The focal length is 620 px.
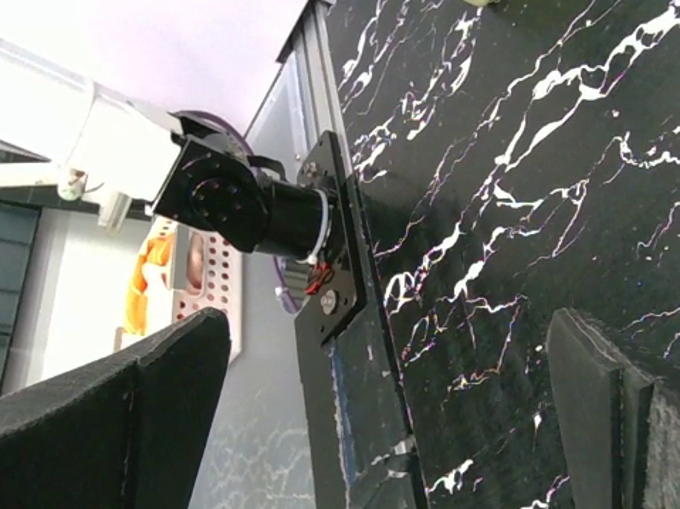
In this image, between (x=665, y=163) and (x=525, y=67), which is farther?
(x=525, y=67)

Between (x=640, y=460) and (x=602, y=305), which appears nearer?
(x=640, y=460)

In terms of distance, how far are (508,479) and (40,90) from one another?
0.365 m

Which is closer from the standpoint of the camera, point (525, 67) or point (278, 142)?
point (525, 67)

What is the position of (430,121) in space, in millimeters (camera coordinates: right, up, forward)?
(65, 94, 429)

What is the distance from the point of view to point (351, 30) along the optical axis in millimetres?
597

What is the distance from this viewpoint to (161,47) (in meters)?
0.733

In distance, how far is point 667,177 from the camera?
0.245 m

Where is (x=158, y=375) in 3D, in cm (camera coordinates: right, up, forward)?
(-3.1, -2.1, 11.2)

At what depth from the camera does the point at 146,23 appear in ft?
2.324

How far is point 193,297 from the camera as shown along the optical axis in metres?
0.684

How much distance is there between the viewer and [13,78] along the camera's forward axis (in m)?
0.406

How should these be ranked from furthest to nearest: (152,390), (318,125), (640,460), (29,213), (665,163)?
(29,213), (318,125), (665,163), (152,390), (640,460)

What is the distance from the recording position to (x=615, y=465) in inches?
3.81

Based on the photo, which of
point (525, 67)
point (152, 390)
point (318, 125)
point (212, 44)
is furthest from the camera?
point (212, 44)

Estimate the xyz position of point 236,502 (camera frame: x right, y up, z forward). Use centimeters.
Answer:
(-9.9, -24.2, 61.9)

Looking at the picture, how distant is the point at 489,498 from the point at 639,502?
0.777ft

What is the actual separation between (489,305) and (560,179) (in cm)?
7.9

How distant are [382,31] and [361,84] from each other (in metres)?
0.049

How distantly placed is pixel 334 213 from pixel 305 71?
0.239 meters

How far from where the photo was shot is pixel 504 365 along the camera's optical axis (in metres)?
0.313

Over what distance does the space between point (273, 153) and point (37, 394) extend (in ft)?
2.107

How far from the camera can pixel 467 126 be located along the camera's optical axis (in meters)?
0.387
